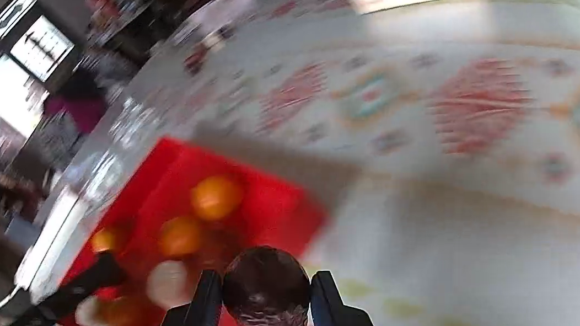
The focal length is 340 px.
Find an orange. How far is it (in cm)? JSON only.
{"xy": [217, 195], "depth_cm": 24.8}
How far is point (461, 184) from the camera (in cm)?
16.9
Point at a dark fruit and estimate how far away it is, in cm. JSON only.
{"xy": [266, 287], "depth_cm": 10.5}
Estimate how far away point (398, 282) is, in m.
0.163
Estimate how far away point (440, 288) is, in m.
0.147
